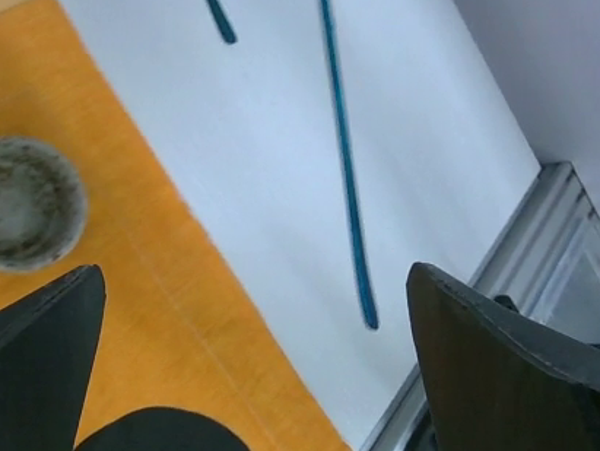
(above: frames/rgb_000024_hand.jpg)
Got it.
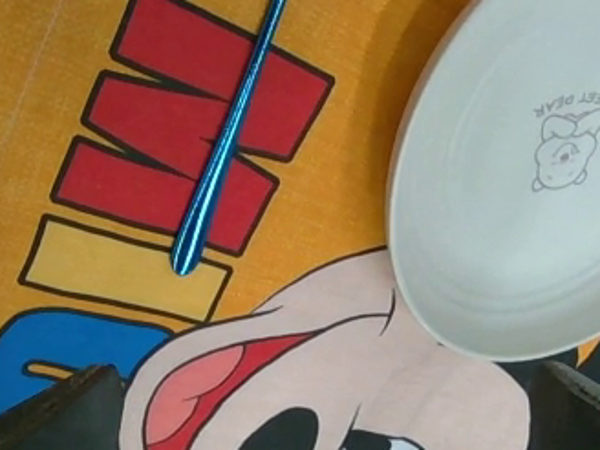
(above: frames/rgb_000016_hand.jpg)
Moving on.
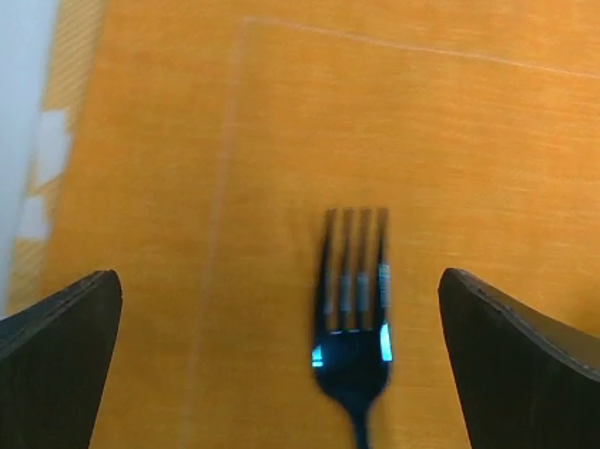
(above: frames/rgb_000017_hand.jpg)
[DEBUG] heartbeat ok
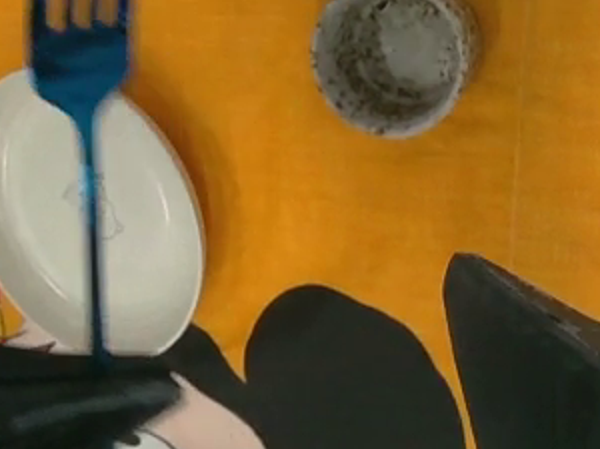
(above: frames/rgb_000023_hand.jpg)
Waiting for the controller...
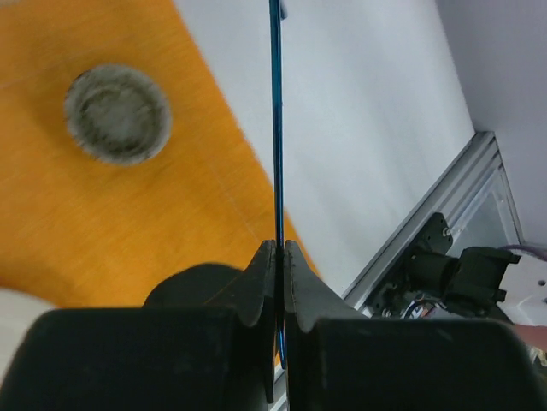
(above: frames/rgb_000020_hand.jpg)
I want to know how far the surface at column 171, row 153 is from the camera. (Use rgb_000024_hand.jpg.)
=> 15.1 inches.
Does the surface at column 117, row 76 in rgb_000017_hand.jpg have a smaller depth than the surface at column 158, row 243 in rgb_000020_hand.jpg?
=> Yep.
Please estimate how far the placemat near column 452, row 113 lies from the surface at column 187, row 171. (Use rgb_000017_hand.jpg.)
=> 3.6 inches.
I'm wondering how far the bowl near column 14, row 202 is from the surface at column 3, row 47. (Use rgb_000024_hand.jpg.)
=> 3.6 inches.
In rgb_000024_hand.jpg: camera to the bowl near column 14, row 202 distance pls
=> 12.3 inches.
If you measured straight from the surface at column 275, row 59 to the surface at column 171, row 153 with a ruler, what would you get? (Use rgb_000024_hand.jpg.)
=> 4.9 inches.
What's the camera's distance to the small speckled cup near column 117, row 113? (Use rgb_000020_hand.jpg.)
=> 10.5 inches.
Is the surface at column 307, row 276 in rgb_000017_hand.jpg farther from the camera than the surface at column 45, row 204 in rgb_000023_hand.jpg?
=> Nope.
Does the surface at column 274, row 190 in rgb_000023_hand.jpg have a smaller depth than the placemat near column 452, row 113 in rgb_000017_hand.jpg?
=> Nope.
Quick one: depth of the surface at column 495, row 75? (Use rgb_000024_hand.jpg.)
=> 26.6 inches.
